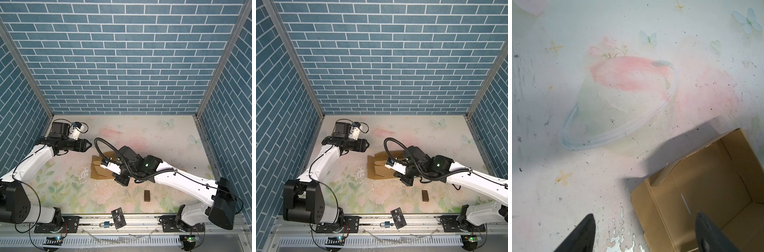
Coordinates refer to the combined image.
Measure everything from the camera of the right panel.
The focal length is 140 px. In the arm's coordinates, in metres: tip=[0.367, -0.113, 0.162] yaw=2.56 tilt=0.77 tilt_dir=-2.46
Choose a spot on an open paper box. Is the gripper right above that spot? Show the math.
Open paper box: at (705, 196)
Going straight down, the gripper lands at: (616, 194)
Offset right in the picture ≈ 0.174 m
Offset up in the picture ≈ -0.009 m
Picture right, in the arm's axes = (cos(yaw), sin(yaw)) = (cos(2.56), sin(2.56)) = (-0.836, 0.549)
Picture up, in the arm's axes = (-sin(yaw), cos(yaw)) = (-0.549, -0.836)
Move = offset right × picture right + offset up × picture up = 0.174 × (-0.836, 0.549) + (-0.009) × (-0.549, -0.836) = (-0.141, 0.103) m
New position = tip + move = (0.367, -0.113) + (-0.141, 0.103) = (0.226, -0.010) m
Length of the move = √((-0.141)² + 0.103²) = 0.175 m
Lined up (within 0.02 m)? 0.175 ≥ 0.02, so no
